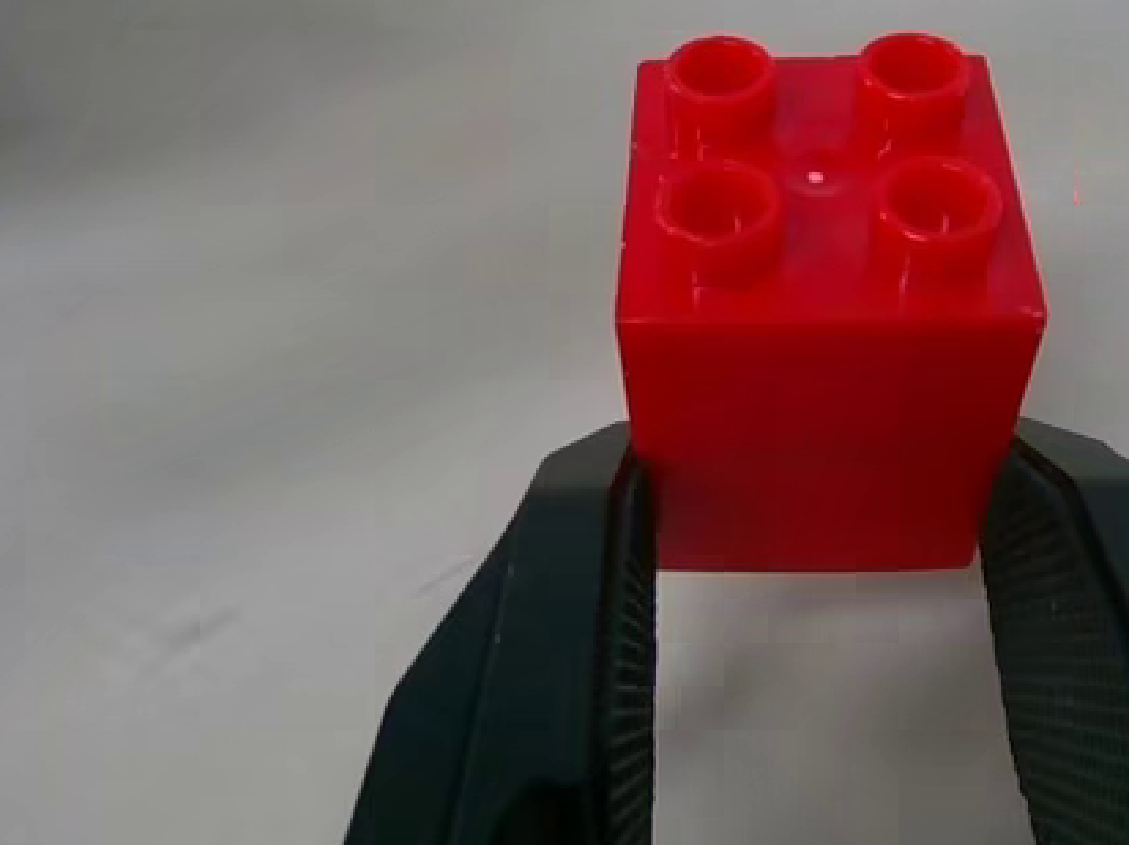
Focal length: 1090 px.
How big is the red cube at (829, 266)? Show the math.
Actual span ≈ 4.4 cm
Edge pixels: (827, 59), (834, 571)
Apparent span = √((834 − 827)² + (571 − 59)²) = 512 px
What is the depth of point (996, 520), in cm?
8.9
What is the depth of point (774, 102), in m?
0.087
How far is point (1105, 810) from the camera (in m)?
0.066
